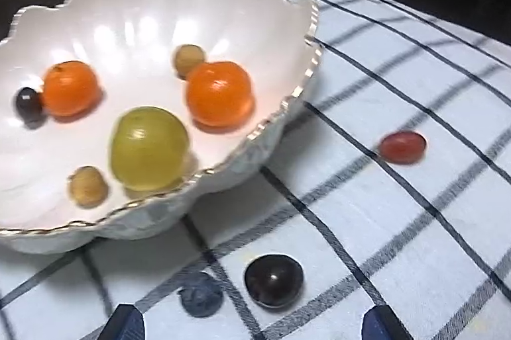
Starting from the middle of the photo, should the arm slide right or left to touch the green fruit at (151, 143)?
left

If pixel rows were numbered from the bottom of the photo upward, which of the green fruit at (151, 143) or the blueberry at (199, 296) would sit on a lower-numbered row?
the blueberry

One statement says the green fruit at (151, 143) is right of the image centre; another says it is left. Which should be accepted, the second or the first?
the second

